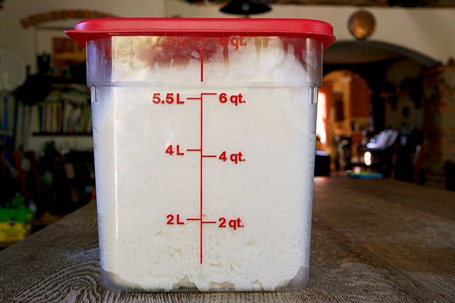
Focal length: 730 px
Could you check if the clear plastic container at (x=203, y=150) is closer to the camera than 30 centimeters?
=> no
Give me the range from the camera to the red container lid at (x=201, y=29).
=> approx. 61.8 centimeters
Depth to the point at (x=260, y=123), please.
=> approx. 62.4 centimeters
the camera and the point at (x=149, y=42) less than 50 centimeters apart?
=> no
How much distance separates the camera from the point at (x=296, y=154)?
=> approx. 62.6 centimeters
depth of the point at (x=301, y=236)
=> approx. 62.8 centimeters
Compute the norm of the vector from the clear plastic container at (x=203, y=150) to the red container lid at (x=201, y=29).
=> approx. 10.3 centimeters
